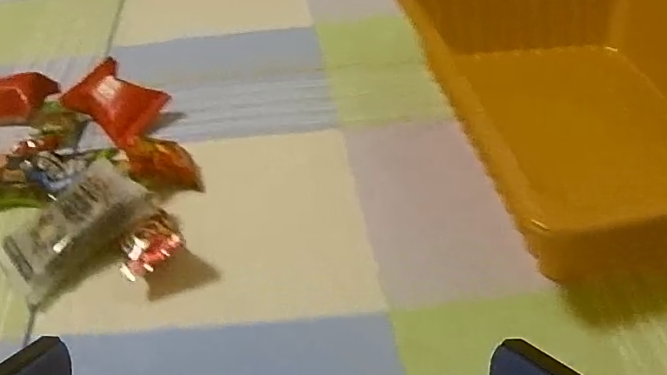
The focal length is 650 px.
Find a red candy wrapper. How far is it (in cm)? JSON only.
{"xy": [124, 110], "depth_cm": 40.9}
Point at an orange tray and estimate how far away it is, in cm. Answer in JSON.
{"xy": [631, 137], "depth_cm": 36.7}
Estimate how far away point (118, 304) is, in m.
0.306
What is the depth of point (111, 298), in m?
0.309
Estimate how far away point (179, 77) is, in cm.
46.8
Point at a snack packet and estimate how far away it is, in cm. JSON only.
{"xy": [105, 204], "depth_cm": 32.2}
